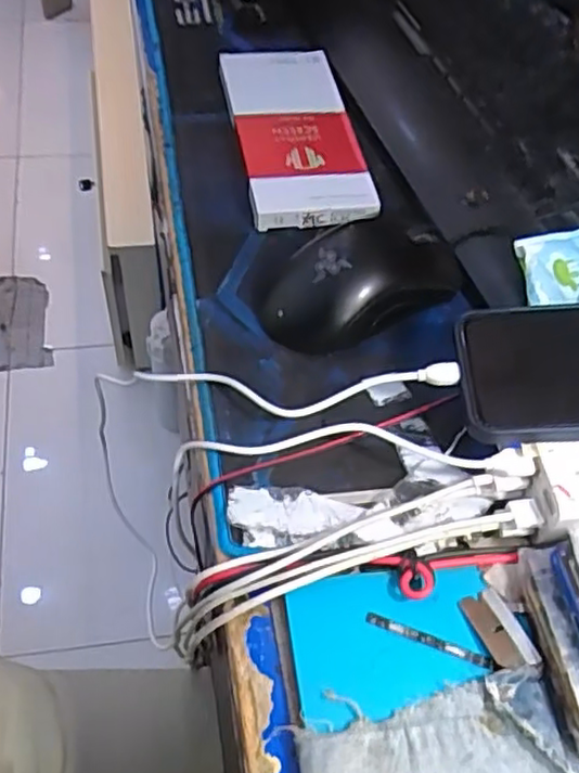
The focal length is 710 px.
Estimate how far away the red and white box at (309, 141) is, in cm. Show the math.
Endpoints: (280, 51), (320, 227)
Actual span ≈ 12.7 cm
Span in pixels = √((320 - 280)² + (227 - 51)²) = 180 px
Depth = focal length × actual span / span in pixels = 710 × 12.7 / 180 = 50.1 cm
